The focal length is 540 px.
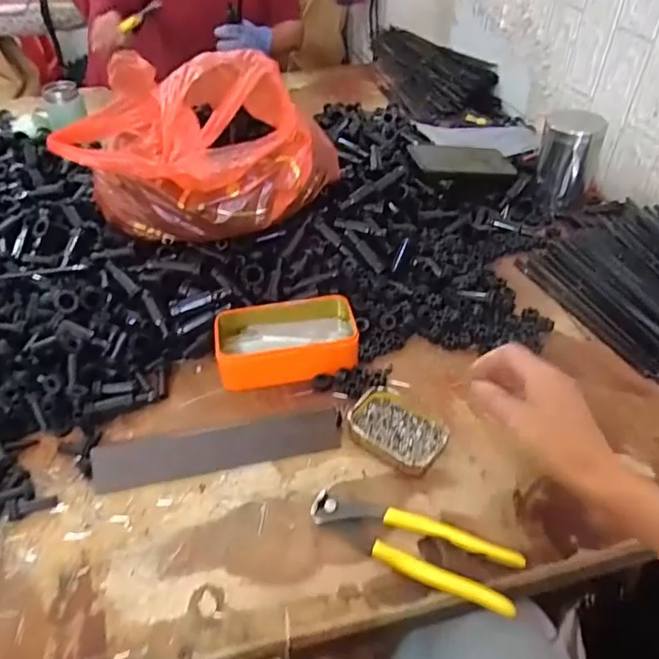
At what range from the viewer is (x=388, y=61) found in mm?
1215

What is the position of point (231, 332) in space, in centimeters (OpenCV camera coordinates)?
(-10.7, 0.3, 59.1)

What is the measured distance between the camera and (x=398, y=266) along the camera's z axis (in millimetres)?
648

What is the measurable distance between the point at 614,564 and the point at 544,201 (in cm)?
52.3

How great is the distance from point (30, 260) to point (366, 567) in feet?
1.691

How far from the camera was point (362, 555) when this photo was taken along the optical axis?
16.90 inches

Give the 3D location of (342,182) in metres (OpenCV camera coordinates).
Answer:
(0.017, -0.190, 0.701)

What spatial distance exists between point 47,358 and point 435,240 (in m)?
0.463

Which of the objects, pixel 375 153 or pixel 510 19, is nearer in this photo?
pixel 375 153

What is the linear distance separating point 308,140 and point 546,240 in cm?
34.3

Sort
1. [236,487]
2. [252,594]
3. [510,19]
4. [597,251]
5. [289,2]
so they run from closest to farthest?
[252,594] → [236,487] → [597,251] → [510,19] → [289,2]

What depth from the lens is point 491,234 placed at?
0.718 m

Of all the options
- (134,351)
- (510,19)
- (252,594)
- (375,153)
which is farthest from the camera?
(510,19)

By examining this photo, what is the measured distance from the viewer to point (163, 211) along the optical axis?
0.578m

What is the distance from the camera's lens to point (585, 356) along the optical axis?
56.3cm

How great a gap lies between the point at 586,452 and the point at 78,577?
1.297ft

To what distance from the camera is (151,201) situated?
57.6 centimetres

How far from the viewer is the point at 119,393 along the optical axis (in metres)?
0.535

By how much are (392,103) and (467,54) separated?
0.203 m

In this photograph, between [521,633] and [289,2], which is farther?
[289,2]

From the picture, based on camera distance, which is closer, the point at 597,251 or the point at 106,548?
the point at 106,548

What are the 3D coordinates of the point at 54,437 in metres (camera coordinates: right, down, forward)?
(-0.261, 0.103, 0.512)

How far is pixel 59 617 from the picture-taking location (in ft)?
1.319
